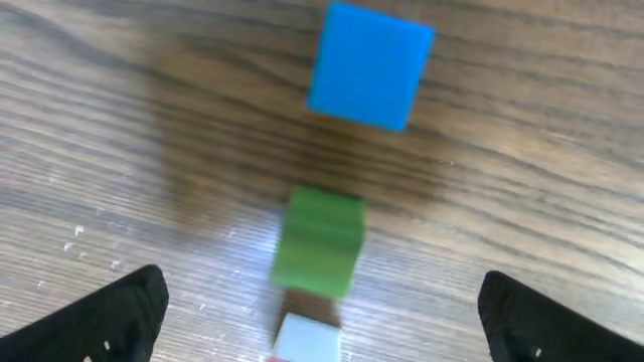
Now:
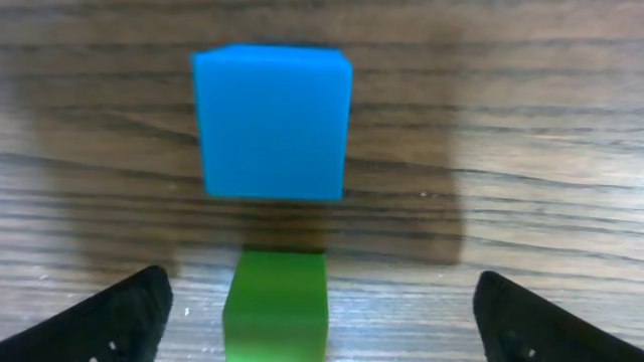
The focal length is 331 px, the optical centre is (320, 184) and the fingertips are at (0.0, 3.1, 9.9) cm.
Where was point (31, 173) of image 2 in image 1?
[147, 82]
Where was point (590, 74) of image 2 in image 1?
[597, 90]
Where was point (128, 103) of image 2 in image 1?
[245, 43]
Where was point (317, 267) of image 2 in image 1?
[356, 210]
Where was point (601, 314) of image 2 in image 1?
[581, 307]
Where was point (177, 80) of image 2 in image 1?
[287, 33]
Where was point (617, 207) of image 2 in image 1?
[606, 209]
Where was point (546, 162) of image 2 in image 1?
[554, 157]
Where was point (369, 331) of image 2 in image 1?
[381, 283]
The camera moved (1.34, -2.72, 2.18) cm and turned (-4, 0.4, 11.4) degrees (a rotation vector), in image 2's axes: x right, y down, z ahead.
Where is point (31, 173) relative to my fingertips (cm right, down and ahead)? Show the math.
In image 1: (147, 82)
Lens distortion: small
With the camera's turn undone = (147, 82) rotated by (4, -0.4, -11.4) degrees = (121, 94)
Parallax in x = 121 - 31 = 90 px
Pixels from centre = 121 - 320 = -199 px
Depth = (focal length * move right - pixels from centre * move ahead) / parallax = (331 * 1.34 - (-199) * 2.18) / 90 = (443.54 - (-433.82)) / 90 = 877.36 / 90 = 9.7 cm
Right of the camera = (x - centre x) * depth / focal length = (31 - 320) * 9.7 / 331 = -8.5 cm
Down from the camera = (y - centre y) * depth / focal length = (173 - 184) * 9.7 / 331 = -0.3 cm
From the fingertips = (right, down, depth) - fingertips = (-8.5, -0.3, 9.7) - (0.0, 3.1, 9.9) = (-8.5, -3.4, -0.2) cm
Between the fingers? no
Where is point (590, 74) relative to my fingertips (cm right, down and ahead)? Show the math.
In image 1: (597, 90)
Lens distortion: small
With the camera's turn undone = (597, 90) rotated by (4, -0.4, -11.4) degrees = (574, 11)
Parallax in y = 11 - 74 = -63 px
Pixels from centre = 11 - 184 = -173 px
Depth = (focal length * move down - pixels from centre * move ahead) / parallax = (331 * (-2.72) - (-173) * 2.18) / (-63) = (-900.32 - (-377.14)) / (-63) = -523.18 / (-63) = 8.3 cm
Right of the camera = (x - centre x) * depth / focal length = (590 - 320) * 8.3 / 331 = 6.8 cm
Down from the camera = (y - centre y) * depth / focal length = (74 - 184) * 8.3 / 331 = -2.8 cm
From the fingertips = (right, down, depth) - fingertips = (6.8, -2.8, 8.3) - (0.0, 3.1, 9.9) = (6.8, -5.9, -1.6) cm
Between the fingers? no
